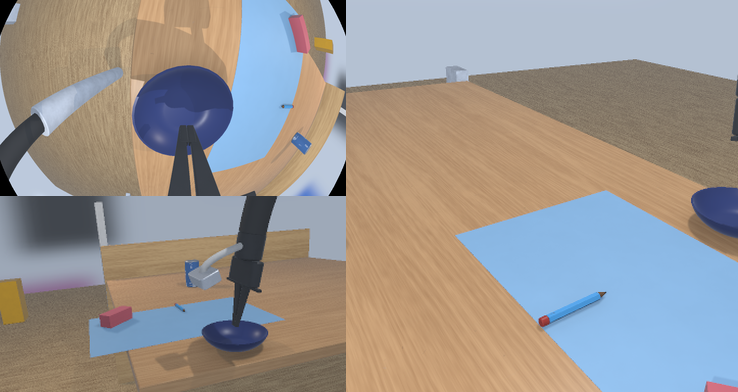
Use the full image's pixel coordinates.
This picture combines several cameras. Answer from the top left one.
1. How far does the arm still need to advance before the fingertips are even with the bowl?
4.5 centimeters
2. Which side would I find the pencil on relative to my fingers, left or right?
right
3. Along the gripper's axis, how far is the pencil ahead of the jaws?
7.1 centimeters
